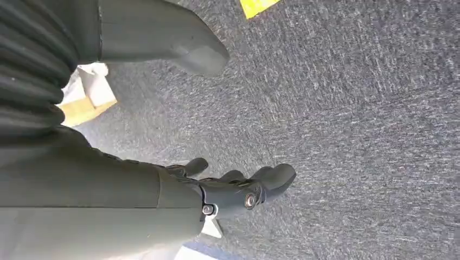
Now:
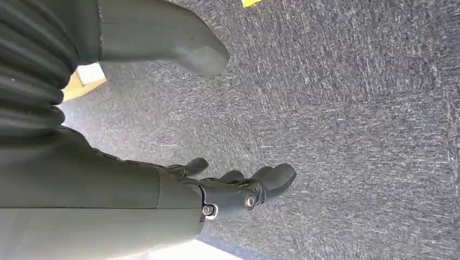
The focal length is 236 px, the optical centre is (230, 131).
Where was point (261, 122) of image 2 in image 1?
[272, 131]
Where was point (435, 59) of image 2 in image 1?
[450, 52]
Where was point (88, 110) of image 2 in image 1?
[100, 132]
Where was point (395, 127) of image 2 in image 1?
[413, 126]
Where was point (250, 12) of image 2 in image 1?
[253, 23]
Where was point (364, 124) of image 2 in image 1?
[380, 126]
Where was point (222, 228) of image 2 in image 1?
[239, 245]
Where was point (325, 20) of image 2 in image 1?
[329, 23]
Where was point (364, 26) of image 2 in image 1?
[370, 25]
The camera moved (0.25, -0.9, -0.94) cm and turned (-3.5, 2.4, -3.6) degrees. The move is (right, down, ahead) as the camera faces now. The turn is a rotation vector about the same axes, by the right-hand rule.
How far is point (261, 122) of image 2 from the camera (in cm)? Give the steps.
Same point in image 1: (272, 131)
Lens distortion: small
With the camera's turn undone = (272, 131) rotated by (3.5, -2.4, 3.6) degrees = (262, 119)
Disparity in y = 119 − 122 = -3 px, too small to triangulate
Depth by eye ≈ 75.9 cm
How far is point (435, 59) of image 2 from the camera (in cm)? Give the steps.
Same point in image 1: (450, 52)
Lens distortion: small
With the camera's turn undone = (450, 52) rotated by (3.5, -2.4, 3.6) degrees = (441, 53)
Disparity in x = 441 − 435 = 6 px, too small to triangulate
Depth by eye ≈ 43.5 cm
